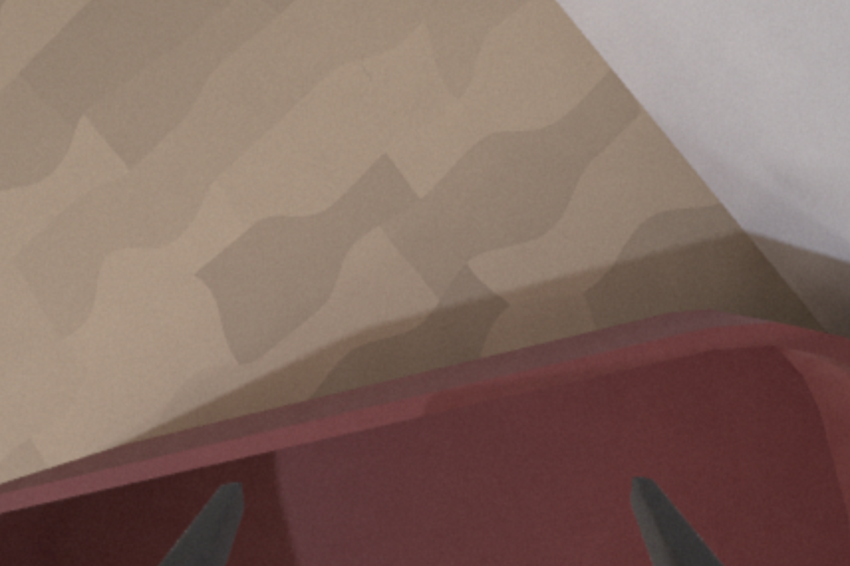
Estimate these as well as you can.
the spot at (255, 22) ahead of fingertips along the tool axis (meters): 0.155
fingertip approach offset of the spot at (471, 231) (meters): 0.116
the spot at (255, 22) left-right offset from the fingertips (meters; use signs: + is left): 0.057
